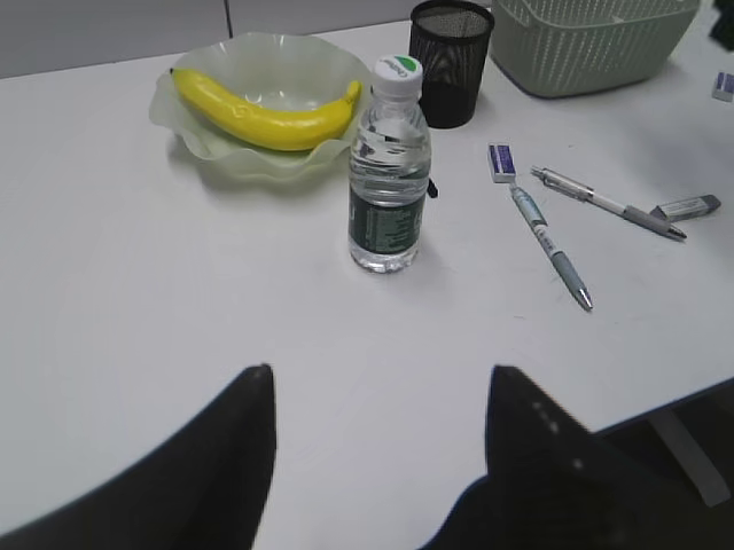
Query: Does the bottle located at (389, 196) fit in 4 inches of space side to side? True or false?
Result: true
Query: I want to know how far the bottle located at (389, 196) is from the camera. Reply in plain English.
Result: The bottle located at (389, 196) appears at a camera distance of 38.6 centimetres.
